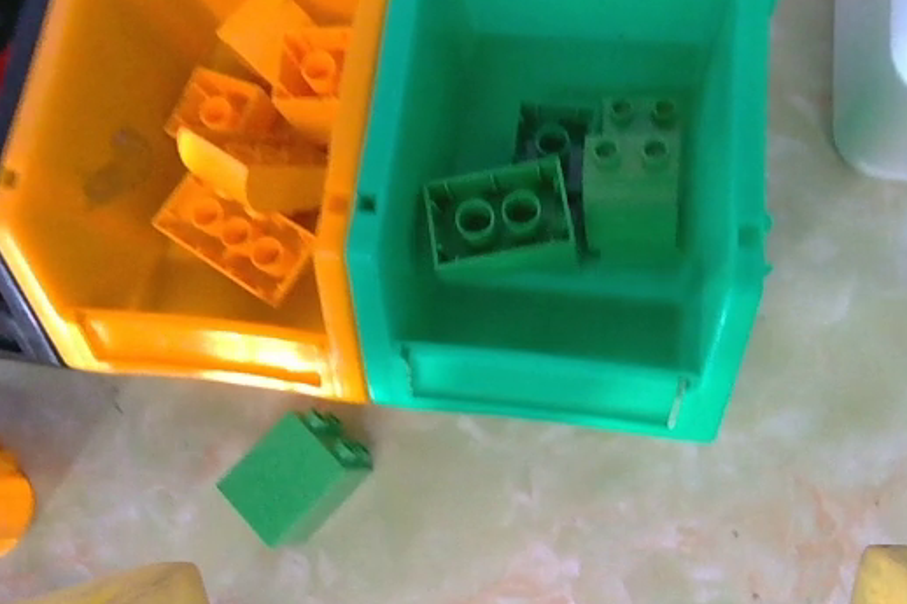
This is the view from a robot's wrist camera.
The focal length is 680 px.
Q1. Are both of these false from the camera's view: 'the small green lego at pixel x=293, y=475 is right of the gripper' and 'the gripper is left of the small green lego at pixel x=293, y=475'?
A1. Yes

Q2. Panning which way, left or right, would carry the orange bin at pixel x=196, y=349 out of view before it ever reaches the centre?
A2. Right

